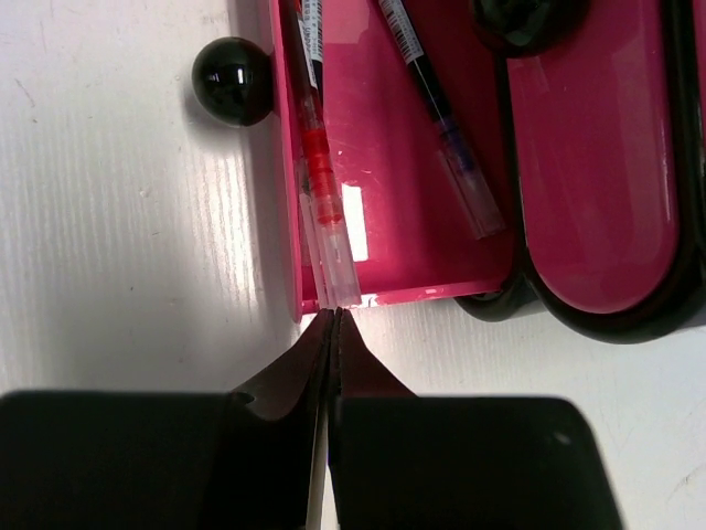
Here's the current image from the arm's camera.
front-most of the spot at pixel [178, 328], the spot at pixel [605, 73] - The spot at pixel [605, 73].
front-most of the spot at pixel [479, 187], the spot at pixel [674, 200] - The spot at pixel [674, 200].
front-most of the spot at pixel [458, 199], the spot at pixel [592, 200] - The spot at pixel [592, 200].
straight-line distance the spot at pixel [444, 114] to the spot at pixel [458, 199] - 0.038 m.
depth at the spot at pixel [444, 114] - 0.189 m.
